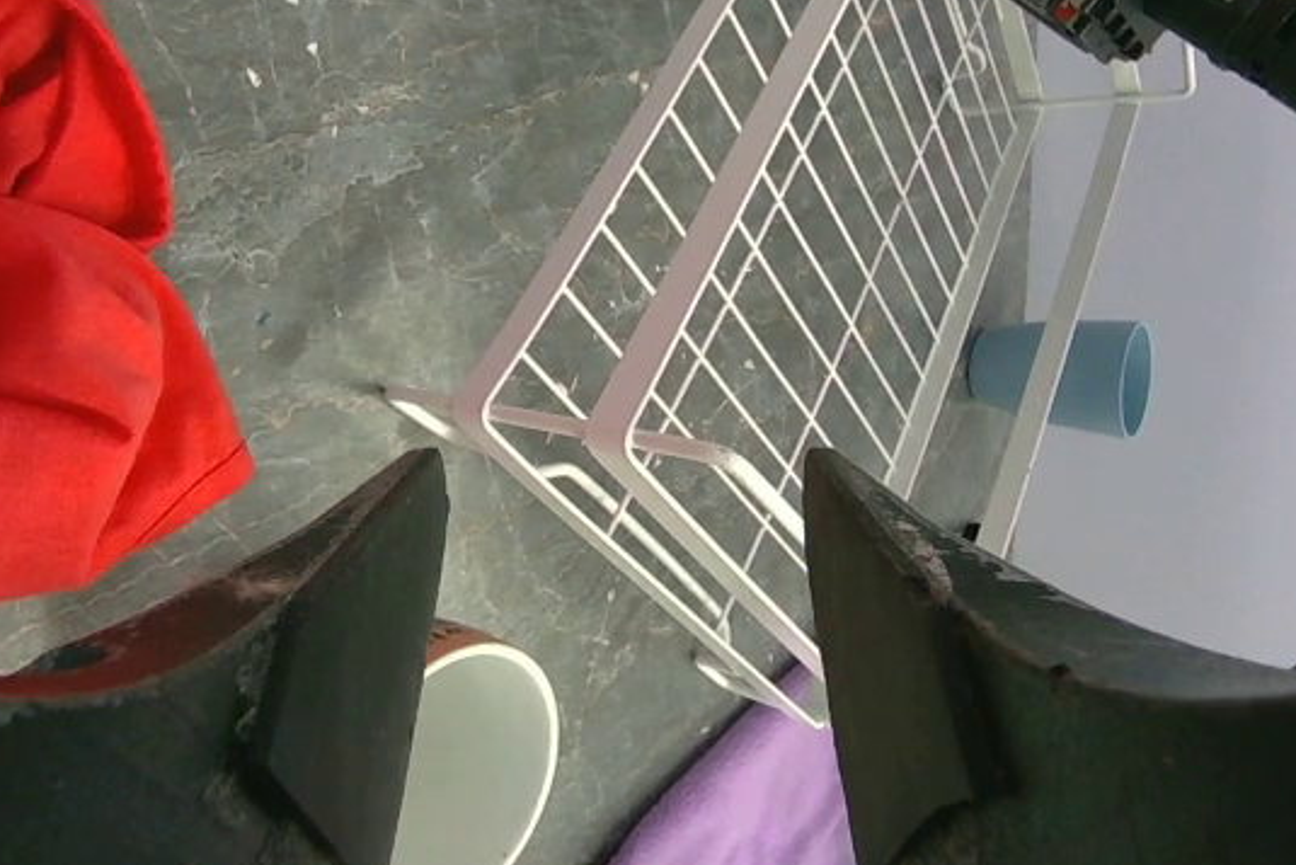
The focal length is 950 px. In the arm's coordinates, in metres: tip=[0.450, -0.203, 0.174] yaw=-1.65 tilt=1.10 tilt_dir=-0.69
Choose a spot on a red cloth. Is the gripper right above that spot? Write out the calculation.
Red cloth: at (42, 422)
Going straight down, the gripper lands at: (214, 391)
Offset right in the picture ≈ -0.048 m
Offset up in the picture ≈ 0.000 m
Picture right, in the arm's axes = (cos(yaw), sin(yaw)) = (cos(-1.65), sin(-1.65)) = (-0.079, -0.997)
Picture up, in the arm's axes = (-sin(yaw), cos(yaw)) = (0.997, -0.079)
Move = offset right × picture right + offset up × picture up = -0.048 × (-0.079, -0.997) + 0.000 × (0.997, -0.079) = (0.004, 0.048) m
New position = tip + move = (0.450, -0.203) + (0.004, 0.048) = (0.454, -0.155) m
Distance to move = √(0.004² + 0.048²) = 0.048 m
Lined up (within 0.02 m)? 0.048 ≥ 0.02, so no
